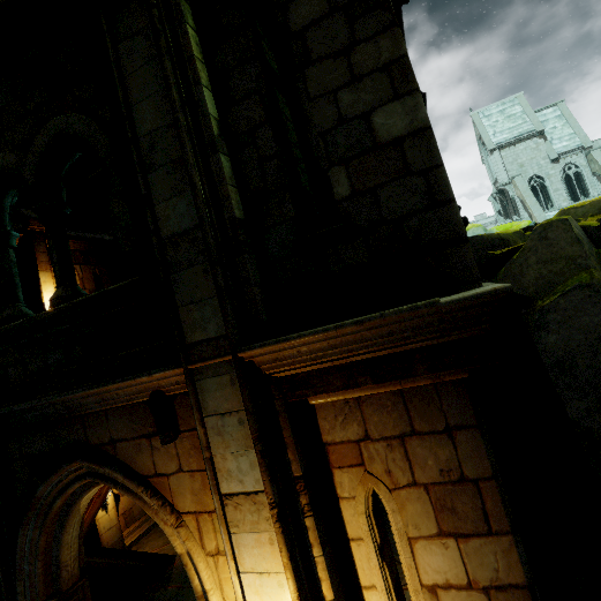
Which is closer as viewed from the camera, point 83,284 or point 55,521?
point 55,521

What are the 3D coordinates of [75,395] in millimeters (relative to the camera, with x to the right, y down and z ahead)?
(-2258, 939, 3698)

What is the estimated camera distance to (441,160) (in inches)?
112

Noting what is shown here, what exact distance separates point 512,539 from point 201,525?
8.44 feet

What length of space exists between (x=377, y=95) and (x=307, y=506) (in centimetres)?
343

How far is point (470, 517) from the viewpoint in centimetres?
296

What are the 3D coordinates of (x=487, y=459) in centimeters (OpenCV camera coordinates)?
(140, 119, 290)

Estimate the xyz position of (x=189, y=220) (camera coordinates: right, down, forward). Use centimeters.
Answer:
(-98, -71, 319)

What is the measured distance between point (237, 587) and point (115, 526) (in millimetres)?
10433

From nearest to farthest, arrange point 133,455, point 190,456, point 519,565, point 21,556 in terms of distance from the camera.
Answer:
point 519,565
point 190,456
point 133,455
point 21,556

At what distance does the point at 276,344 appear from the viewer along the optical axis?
2935 mm

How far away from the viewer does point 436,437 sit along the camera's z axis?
3015 mm

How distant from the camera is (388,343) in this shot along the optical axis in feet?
9.22

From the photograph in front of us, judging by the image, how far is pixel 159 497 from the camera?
360 centimetres

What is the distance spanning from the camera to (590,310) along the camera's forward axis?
27.2ft

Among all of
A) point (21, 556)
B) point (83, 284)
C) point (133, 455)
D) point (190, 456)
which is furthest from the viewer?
point (83, 284)

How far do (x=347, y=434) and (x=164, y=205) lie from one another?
258 centimetres

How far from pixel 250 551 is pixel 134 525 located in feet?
37.9

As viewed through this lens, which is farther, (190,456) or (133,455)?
(133,455)

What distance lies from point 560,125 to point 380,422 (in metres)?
49.7

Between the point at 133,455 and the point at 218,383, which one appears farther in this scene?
the point at 133,455

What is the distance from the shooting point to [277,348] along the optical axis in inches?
118

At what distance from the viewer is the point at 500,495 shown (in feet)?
9.48
